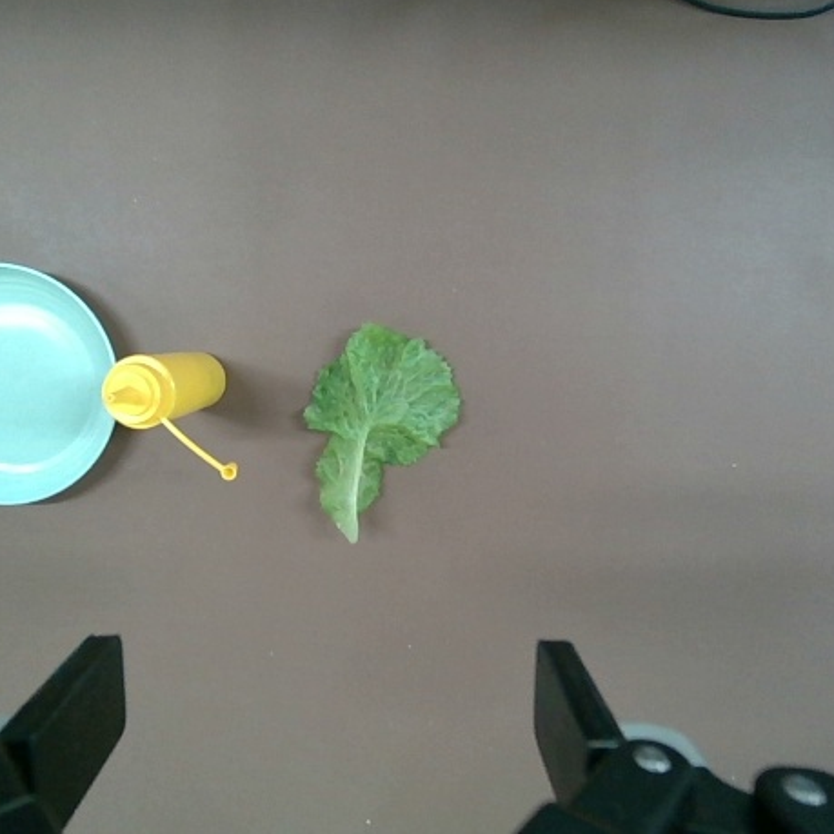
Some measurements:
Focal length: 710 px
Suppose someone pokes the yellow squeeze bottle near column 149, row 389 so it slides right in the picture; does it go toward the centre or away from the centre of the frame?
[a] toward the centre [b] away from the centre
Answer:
[a]
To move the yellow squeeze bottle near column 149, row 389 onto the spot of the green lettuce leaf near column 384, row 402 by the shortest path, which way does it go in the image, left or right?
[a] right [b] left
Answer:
[a]
